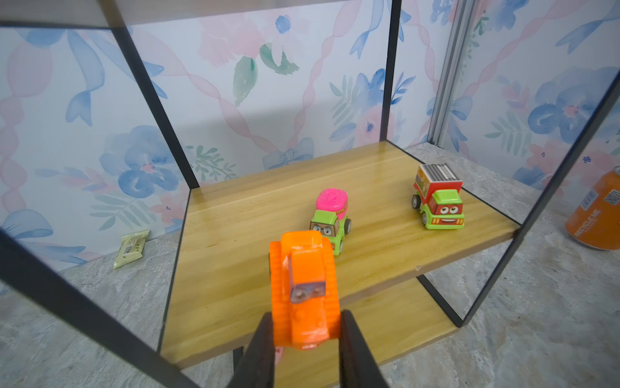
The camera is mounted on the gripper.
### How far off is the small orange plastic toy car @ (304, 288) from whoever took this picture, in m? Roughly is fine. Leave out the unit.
0.08

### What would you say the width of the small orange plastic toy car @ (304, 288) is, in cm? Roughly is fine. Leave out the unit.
3

